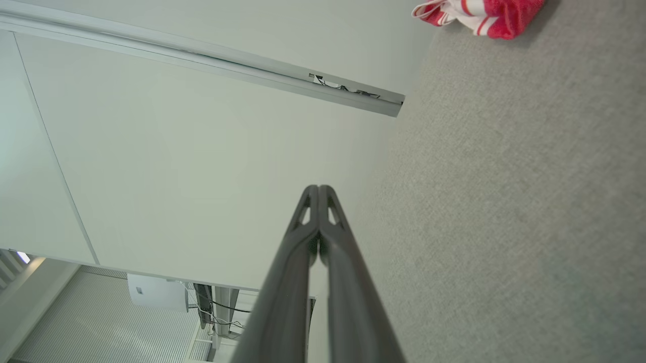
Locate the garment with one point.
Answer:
(484,17)

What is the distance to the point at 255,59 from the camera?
605 millimetres

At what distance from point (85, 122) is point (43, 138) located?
0.18m

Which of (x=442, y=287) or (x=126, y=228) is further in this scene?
(x=126, y=228)

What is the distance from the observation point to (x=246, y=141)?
2.420 ft

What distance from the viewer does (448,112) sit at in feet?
0.79

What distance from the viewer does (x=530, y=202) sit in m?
0.14

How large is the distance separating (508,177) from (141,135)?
875mm

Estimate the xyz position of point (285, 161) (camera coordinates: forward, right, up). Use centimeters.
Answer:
(77.9, -11.2, 4.9)

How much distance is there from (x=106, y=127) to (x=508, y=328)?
0.96 meters

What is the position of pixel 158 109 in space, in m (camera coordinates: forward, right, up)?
(0.680, -0.449, 0.187)

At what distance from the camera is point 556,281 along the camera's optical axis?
0.12 m

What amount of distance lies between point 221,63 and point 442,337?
68.4 cm

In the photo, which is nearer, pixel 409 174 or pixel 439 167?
pixel 439 167

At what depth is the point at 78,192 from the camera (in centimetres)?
85.7

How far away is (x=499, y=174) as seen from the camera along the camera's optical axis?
0.17 m

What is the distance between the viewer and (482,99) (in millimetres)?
199

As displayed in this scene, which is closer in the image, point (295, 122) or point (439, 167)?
point (439, 167)
